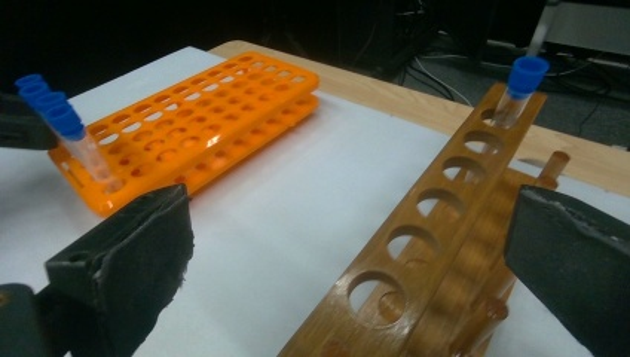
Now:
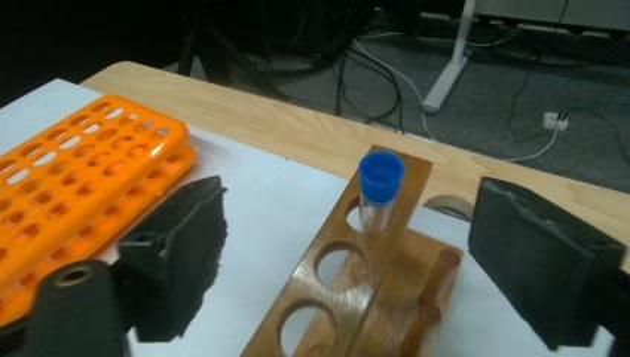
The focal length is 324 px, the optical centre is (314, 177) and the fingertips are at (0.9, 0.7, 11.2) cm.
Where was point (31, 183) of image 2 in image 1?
[205, 101]
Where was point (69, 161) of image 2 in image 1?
[229, 90]
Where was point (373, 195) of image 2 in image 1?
[520, 82]
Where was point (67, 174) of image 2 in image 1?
[230, 98]
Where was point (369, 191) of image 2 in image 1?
[517, 79]
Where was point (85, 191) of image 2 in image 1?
[247, 108]
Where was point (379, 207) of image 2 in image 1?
[518, 99]
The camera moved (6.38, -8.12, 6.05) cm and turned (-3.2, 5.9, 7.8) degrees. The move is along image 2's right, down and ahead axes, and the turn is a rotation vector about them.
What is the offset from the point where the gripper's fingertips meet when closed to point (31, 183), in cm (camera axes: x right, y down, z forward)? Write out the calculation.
In image 1: (205, 101)
Lens distortion: small
With the camera's turn undone = (205, 101) rotated by (3.2, -5.9, -7.8) degrees = (153, 97)
Shift in x = 153 - 31 = 122 px
Pixels from centre = 153 - 314 = -161 px
Depth = (focal length * move right - pixels from centre * move ahead) / shift = (324 * 6.38 - (-161) * 6.05) / 122 = (2067.12 - (-974.05)) / 122 = 3041.17 / 122 = 24.9 cm
Right of the camera ~ -21.9 cm
Down from the camera ~ 0.5 cm
Offset = (right, down, depth) - fingertips = (-21.9, 0.5, 24.9) - (0.9, 0.7, 11.2) = (-22.8, -0.2, 13.7) cm
Is that point where the fingertips would close? no
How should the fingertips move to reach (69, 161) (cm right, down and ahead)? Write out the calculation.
In image 1: (229, 90)
Lens distortion: small
With the camera's turn undone = (229, 90) rotated by (3.2, -5.9, -7.8) degrees = (178, 82)
Shift in x = 178 - 69 = 109 px
Pixels from centre = 178 - 314 = -136 px
Depth = (focal length * move right - pixels from centre * move ahead) / shift = (324 * 6.38 - (-136) * 6.05) / 109 = (2067.12 - (-822.8)) / 109 = 2889.92 / 109 = 26.5 cm
Right of the camera ~ -20.3 cm
Down from the camera ~ -1.4 cm
Offset = (right, down, depth) - fingertips = (-20.3, -1.4, 26.5) - (0.9, 0.7, 11.2) = (-21.2, -2.1, 15.3) cm
Is that point where the fingertips would close? no
